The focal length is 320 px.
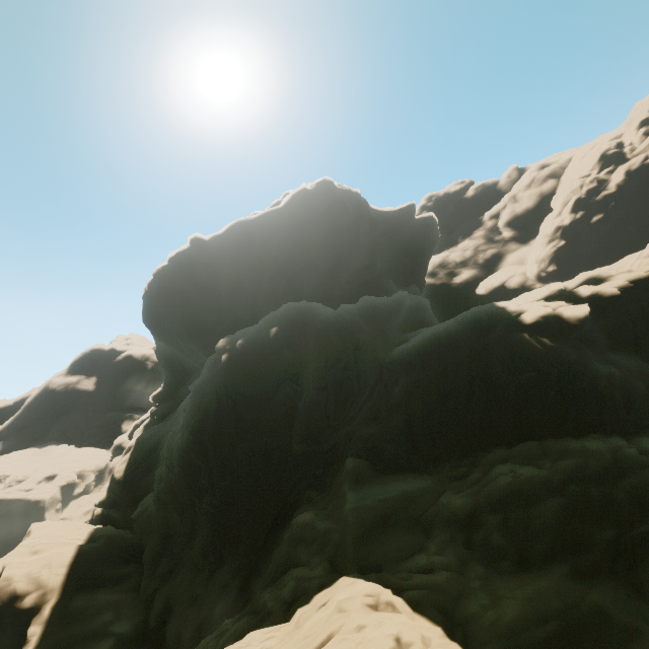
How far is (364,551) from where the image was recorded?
15.1 meters

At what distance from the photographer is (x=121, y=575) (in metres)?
27.1

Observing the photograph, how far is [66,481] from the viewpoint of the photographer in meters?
64.9

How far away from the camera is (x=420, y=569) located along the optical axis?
13.4 meters

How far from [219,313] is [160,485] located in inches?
961

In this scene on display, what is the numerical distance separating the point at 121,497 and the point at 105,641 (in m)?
21.4

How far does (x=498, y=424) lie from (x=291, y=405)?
14.6 metres

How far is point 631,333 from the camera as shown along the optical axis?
942 inches

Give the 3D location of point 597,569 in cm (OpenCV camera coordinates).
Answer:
(1036, 928, 1230)

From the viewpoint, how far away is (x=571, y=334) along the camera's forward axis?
2244cm

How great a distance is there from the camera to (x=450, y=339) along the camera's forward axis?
2392 centimetres

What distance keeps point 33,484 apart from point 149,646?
6104cm

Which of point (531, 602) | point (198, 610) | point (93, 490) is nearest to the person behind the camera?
point (531, 602)

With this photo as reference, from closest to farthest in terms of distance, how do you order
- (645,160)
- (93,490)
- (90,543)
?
1. (90,543)
2. (645,160)
3. (93,490)

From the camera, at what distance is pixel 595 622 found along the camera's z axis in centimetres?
1088

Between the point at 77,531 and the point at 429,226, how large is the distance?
59.9 metres

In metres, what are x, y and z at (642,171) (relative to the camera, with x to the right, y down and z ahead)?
(54.80, -26.31, 55.94)

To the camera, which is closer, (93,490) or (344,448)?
(344,448)

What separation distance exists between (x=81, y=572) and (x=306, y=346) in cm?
2579

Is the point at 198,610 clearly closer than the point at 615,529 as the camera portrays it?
No

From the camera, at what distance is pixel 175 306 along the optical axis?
153ft

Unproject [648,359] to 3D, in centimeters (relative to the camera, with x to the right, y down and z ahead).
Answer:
(2243, 242, 2247)

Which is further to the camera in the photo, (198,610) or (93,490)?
(93,490)
